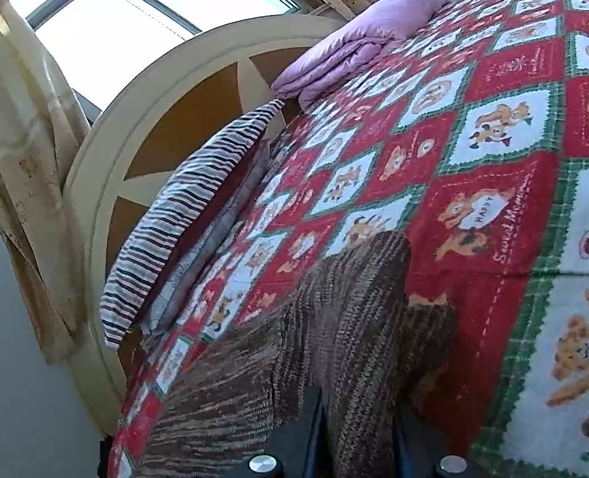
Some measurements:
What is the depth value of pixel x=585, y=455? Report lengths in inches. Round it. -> Roughly 2 in from the viewpoint.
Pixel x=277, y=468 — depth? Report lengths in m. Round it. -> Close to 0.07 m.
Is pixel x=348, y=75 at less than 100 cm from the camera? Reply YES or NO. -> YES
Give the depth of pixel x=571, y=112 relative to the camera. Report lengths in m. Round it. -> I'd estimate 0.15 m.
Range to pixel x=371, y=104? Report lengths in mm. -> Around 464 mm.
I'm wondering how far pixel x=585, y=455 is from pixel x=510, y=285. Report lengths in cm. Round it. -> Close to 8 cm.
